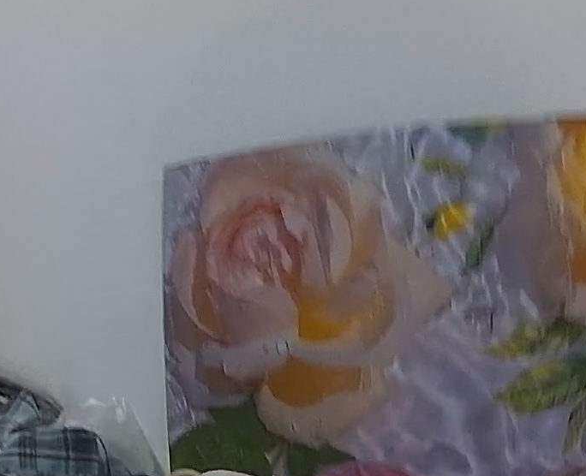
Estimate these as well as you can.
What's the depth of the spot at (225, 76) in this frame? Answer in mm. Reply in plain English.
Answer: I'd say 348 mm.
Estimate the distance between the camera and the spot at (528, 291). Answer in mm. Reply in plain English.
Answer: Depth: 222 mm.
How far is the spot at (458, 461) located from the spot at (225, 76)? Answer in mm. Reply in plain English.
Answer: About 278 mm, straight-line.
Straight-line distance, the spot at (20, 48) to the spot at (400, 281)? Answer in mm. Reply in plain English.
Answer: I get 455 mm.
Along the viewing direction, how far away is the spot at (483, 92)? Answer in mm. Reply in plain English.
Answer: I'd estimate 262 mm.
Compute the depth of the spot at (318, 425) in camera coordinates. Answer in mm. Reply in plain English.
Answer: It's 286 mm away.
